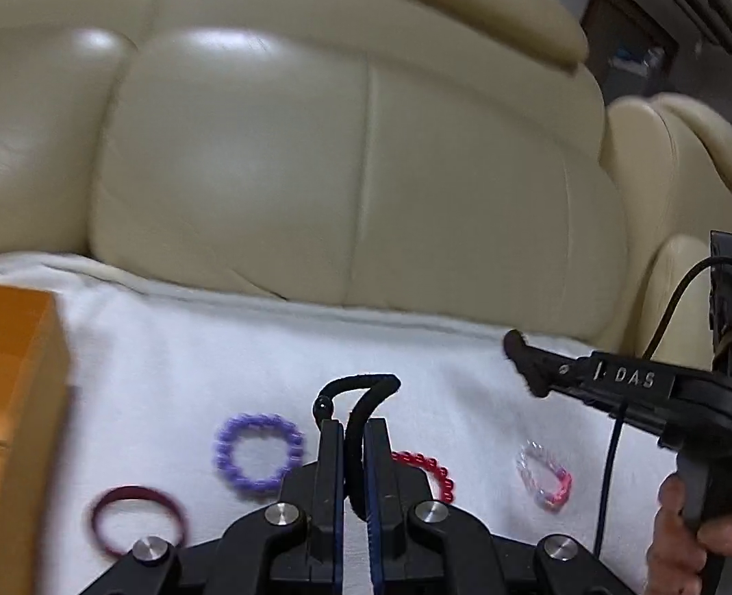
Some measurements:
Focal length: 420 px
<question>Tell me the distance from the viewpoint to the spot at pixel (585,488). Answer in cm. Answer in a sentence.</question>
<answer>It's roughly 29.6 centimetres from the lens.</answer>
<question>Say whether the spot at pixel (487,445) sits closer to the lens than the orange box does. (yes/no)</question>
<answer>No</answer>
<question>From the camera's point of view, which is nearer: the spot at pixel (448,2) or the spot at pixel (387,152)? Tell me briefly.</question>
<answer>Closer: the spot at pixel (387,152)</answer>
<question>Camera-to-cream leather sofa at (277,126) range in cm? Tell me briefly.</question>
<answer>Around 34.5 centimetres.</answer>
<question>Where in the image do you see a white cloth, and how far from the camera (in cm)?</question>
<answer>(183,360), 27.8 centimetres</answer>
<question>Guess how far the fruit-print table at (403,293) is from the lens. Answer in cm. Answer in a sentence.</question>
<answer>I'd need a view that shows the fruit-print table, and this one doesn't.</answer>
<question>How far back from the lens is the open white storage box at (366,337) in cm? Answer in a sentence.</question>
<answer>I can't answer that: there isn't an open white storage box in the photo.</answer>
